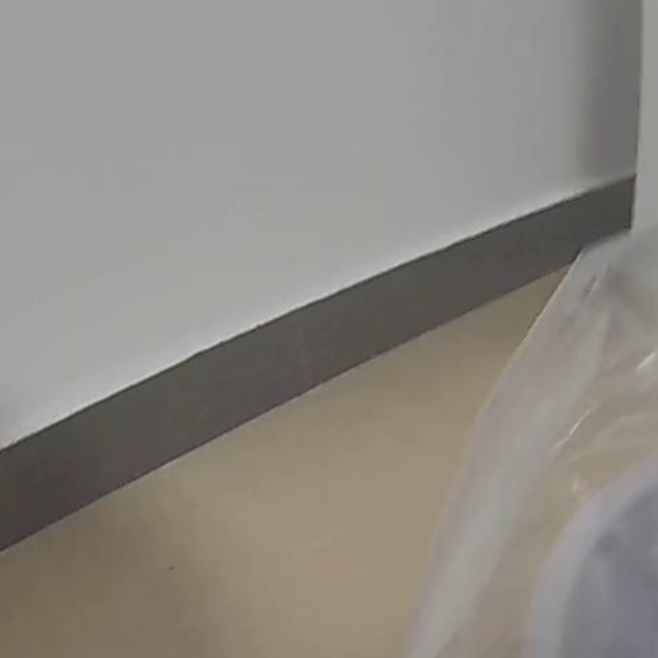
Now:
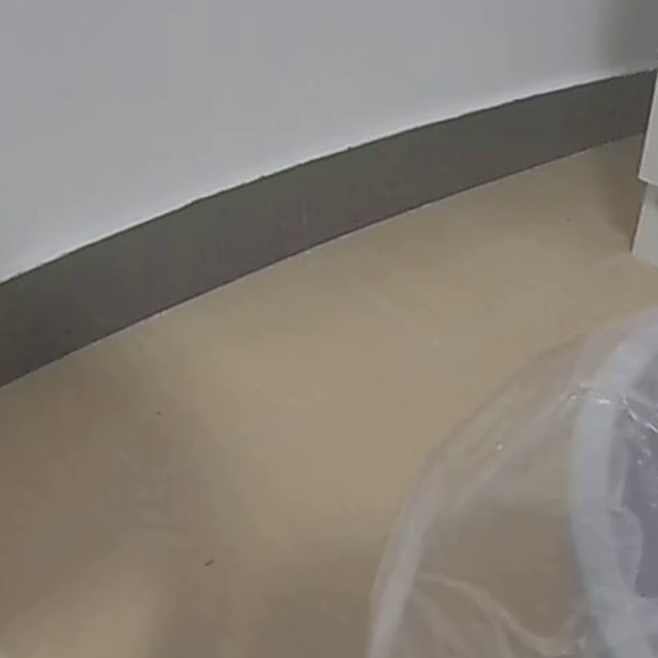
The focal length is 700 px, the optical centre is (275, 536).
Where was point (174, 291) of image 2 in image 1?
[181, 440]
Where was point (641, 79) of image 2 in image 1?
[621, 188]
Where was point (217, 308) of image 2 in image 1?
[224, 455]
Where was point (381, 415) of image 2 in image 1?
[391, 558]
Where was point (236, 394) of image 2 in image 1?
[246, 543]
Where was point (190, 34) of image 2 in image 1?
[182, 193]
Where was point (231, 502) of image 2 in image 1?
[246, 657]
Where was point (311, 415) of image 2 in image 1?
[321, 562]
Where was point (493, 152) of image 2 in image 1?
[484, 277]
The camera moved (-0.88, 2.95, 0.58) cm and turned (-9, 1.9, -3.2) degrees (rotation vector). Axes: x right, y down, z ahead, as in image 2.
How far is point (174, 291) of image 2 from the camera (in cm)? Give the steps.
Same point in image 1: (181, 440)
Lens distortion: too large to triangulate
Estimated depth ≈ 63.6 cm
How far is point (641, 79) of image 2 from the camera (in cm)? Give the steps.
Same point in image 1: (621, 188)
Lens distortion: too large to triangulate
Estimated depth ≈ 75.0 cm
